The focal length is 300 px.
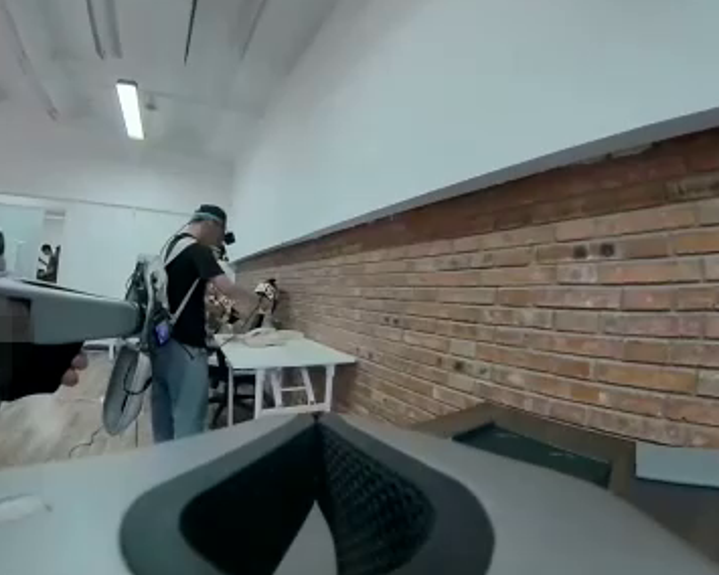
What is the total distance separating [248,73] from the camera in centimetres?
233.8

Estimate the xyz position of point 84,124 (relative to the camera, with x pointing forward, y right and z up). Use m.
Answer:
(2.890, -3.839, 2.265)

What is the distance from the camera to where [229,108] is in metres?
2.867

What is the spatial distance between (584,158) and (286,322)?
2.141 metres

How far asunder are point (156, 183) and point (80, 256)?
1.500 metres

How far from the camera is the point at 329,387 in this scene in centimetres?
141.3

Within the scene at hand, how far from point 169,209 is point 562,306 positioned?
452.5cm

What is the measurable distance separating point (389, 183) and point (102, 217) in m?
4.198

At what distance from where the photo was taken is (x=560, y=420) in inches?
27.69

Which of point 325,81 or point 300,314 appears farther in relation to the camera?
point 300,314

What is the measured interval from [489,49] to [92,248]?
4698 mm

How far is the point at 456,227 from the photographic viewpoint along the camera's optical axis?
1.030m

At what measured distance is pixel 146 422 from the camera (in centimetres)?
184.3

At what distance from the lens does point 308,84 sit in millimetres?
1904

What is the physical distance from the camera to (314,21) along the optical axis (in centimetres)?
176.9

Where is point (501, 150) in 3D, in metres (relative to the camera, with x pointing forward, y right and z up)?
(0.735, 0.384, 0.354)

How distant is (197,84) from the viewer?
2.395 m

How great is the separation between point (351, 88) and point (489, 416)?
1557mm

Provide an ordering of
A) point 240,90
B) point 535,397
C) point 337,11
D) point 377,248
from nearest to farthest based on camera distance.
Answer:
point 535,397 → point 377,248 → point 337,11 → point 240,90

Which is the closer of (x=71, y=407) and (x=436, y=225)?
(x=436, y=225)

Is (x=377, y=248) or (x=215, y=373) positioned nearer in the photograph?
(x=377, y=248)

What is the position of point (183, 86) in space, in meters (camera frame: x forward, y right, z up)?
(2.402, -1.768, 2.064)

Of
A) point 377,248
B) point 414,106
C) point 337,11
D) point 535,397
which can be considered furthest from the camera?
point 337,11
